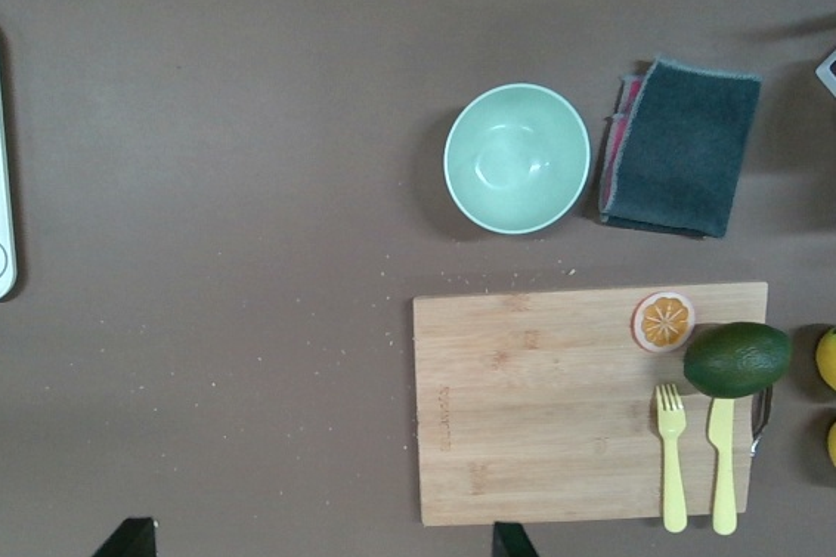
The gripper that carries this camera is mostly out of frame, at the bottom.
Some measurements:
(1) Lateral shift needed to align the end effector with the wooden cutting board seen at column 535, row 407 in cm? A rough figure will do.
Solution: 18 to the right
(2) Tell me how much farther the gripper must advance to line up with the wooden cutting board. (in cm) A rough figure will do.
Solution: 38
